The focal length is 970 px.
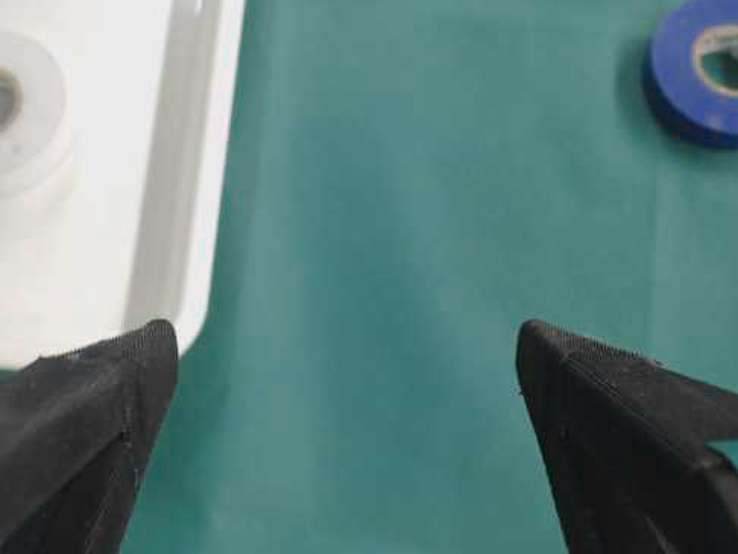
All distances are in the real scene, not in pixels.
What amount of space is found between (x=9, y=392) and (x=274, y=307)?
12.27 inches

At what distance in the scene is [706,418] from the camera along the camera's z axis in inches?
4.33

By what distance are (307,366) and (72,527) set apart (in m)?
0.29

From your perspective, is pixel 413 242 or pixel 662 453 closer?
pixel 662 453

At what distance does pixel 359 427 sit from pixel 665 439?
1.042 feet

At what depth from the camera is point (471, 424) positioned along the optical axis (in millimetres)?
419

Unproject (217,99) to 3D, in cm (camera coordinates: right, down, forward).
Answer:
(-6.5, -7.7, 41.8)

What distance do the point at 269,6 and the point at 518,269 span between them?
18.0 cm

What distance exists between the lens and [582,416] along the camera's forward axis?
130 mm

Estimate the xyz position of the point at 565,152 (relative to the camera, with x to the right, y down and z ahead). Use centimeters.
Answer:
(9.3, -5.9, 46.2)

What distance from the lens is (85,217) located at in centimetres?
44.2

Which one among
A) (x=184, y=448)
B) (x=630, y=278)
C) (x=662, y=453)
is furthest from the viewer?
(x=630, y=278)

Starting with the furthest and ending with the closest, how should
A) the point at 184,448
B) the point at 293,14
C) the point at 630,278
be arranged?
1. the point at 293,14
2. the point at 630,278
3. the point at 184,448

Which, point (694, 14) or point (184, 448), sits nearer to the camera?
point (184, 448)

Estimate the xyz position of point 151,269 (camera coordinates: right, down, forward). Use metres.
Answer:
(-0.098, -0.003, 0.432)

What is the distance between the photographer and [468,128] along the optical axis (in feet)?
1.52

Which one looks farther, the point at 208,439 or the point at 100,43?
the point at 100,43

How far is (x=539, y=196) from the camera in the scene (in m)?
0.45

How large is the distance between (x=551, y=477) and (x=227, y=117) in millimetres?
302

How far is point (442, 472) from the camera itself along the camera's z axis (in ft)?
1.35

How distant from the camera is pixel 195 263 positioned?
0.39m

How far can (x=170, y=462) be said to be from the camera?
406 millimetres
